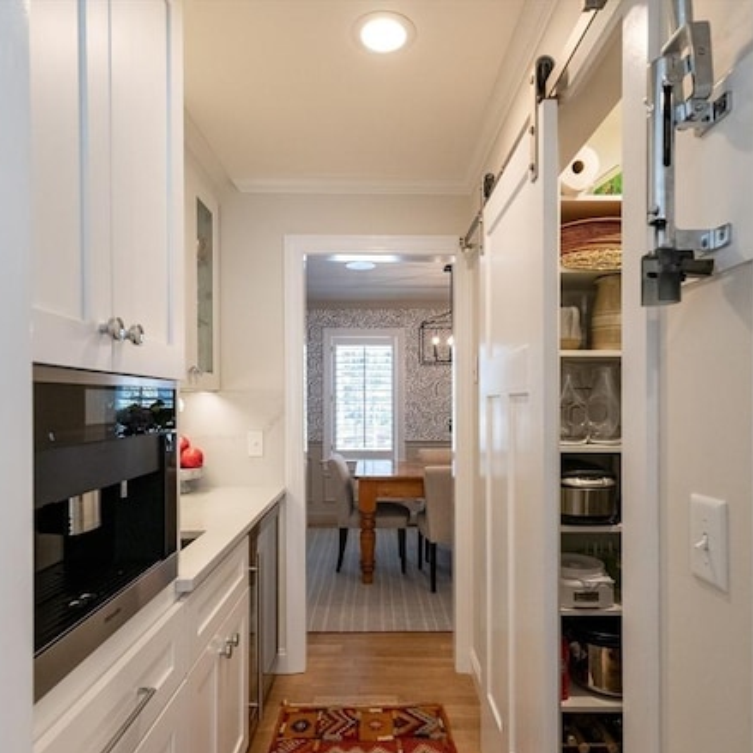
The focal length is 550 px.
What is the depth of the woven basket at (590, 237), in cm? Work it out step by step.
Endpoints: (560, 237), (621, 231)
True size: about 19.5 cm
Size in the image = sqrt((621 - 560)^2 + (237 - 231)^2) = 61 px
Distance = focal length * true size / size in the image = 550 * 19.5 / 61 = 175.8 cm
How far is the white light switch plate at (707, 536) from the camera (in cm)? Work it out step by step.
Endpoints: (708, 496), (709, 584)
True size: about 11.7 cm
Size in the image = sqrt((709 - 708)^2 + (584 - 496)^2) = 88 px
Distance = focal length * true size / size in the image = 550 * 11.7 / 88 = 73.1 cm
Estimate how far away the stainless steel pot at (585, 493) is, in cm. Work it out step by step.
Endpoints: (560, 496), (618, 496)
True size: about 18.7 cm
Size in the image = 618 - 560 = 58 px
Distance = focal length * true size / size in the image = 550 * 18.7 / 58 = 177.3 cm
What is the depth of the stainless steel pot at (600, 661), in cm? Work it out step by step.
Endpoints: (602, 631), (601, 696)
True size: about 20.4 cm
Size in the image = sqrt((602 - 601)^2 + (696 - 631)^2) = 65 px
Distance = focal length * true size / size in the image = 550 * 20.4 / 65 = 172.6 cm
